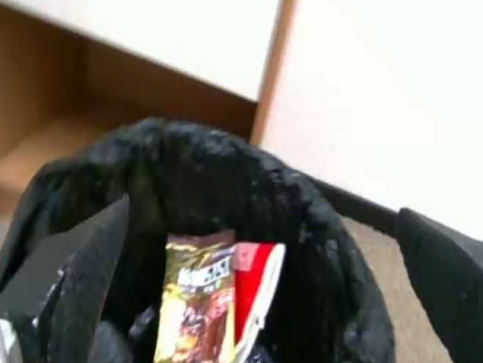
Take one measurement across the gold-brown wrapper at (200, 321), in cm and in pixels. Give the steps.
True span: about 7.1 cm
Opposite edges: (160, 320), (233, 322)
Apparent span = sqrt((233 - 160)^2 + (322 - 320)^2) = 73 px
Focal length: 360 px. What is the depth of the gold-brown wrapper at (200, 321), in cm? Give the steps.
Depth = focal length * true span / apparent span = 360 * 7.1 / 73 = 35.0 cm
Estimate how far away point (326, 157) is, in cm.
78.6
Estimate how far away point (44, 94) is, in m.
0.617
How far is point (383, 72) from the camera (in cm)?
69.0
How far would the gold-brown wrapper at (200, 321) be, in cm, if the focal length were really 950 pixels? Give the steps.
Depth = focal length * true span / apparent span = 950 * 7.1 / 73 = 92.4 cm
